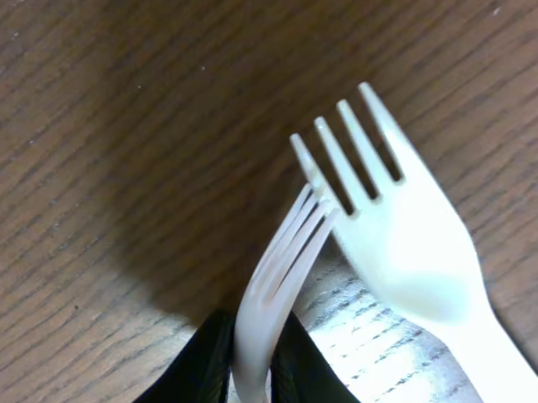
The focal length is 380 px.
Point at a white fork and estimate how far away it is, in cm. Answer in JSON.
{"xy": [404, 240], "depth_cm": 8.5}
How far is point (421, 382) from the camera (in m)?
0.096
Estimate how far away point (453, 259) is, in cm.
8.5
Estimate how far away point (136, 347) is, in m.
0.100
